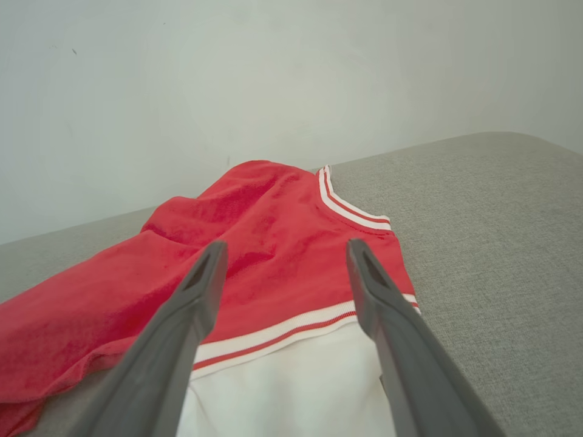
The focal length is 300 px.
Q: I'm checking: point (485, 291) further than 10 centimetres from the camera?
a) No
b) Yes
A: b
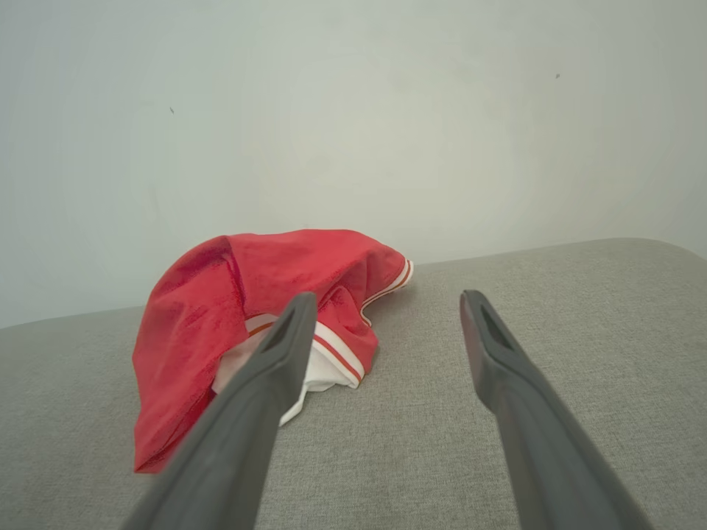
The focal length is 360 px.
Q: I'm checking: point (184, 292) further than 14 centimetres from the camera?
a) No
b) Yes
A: b
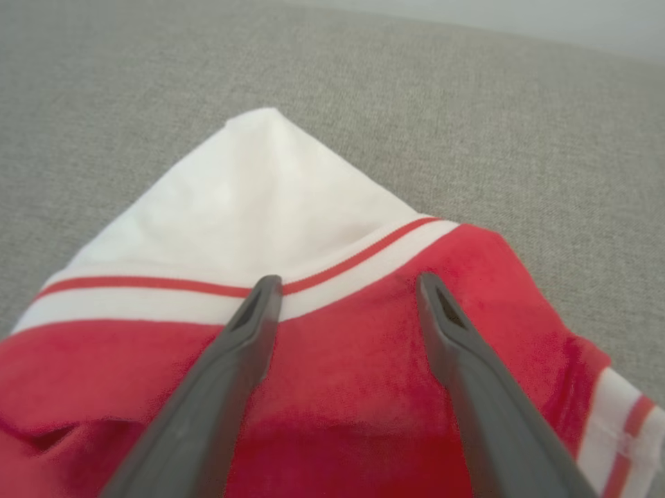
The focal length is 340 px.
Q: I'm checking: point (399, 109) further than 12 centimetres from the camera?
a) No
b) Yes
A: b
